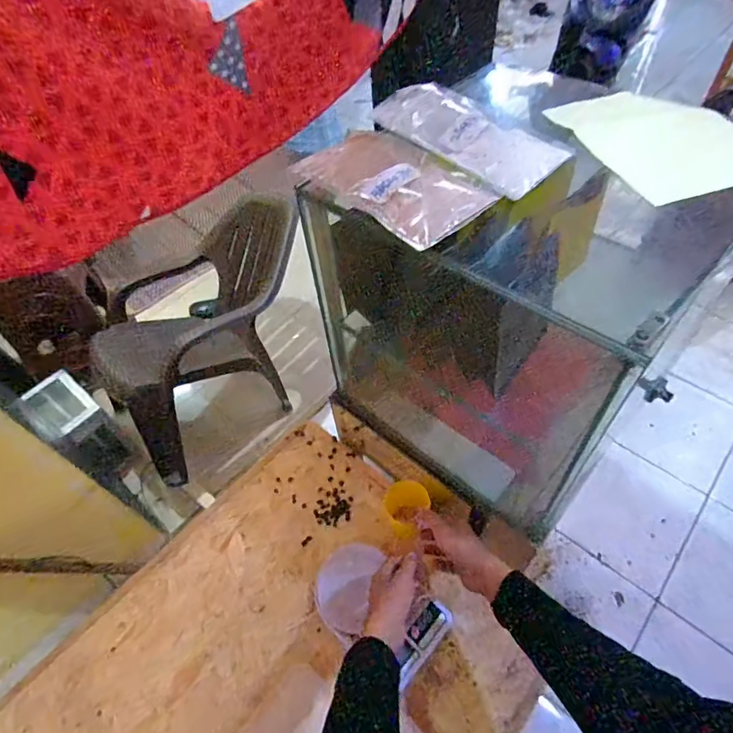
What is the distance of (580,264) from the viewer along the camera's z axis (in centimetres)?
70.8

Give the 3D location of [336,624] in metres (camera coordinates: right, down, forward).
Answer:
(-0.044, 0.375, 0.687)

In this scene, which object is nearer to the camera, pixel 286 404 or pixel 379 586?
pixel 379 586

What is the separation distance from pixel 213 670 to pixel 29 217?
2.468ft

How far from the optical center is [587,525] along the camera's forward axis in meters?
1.449

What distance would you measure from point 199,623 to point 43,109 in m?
0.820

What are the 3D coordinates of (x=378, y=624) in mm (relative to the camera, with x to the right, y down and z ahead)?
(13, 296, 544)

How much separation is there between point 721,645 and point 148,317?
232.4 centimetres

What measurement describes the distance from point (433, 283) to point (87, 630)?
772 mm

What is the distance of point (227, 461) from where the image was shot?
1.745 meters

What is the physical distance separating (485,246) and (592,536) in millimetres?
1196

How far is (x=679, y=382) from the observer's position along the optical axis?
67.00 inches

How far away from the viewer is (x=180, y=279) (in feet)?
7.249

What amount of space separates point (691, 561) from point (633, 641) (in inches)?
11.92

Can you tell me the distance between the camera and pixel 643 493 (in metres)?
1.508

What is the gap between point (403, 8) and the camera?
4.137 ft

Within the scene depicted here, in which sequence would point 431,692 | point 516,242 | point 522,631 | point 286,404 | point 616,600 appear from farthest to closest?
1. point 286,404
2. point 616,600
3. point 431,692
4. point 516,242
5. point 522,631

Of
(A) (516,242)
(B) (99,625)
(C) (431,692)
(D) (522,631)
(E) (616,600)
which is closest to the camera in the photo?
(D) (522,631)

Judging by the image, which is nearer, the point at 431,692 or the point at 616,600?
the point at 431,692

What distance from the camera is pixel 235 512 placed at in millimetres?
843

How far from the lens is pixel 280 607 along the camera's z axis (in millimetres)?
741

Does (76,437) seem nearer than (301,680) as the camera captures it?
No

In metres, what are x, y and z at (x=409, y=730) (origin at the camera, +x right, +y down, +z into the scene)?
(0.057, 0.477, 0.620)
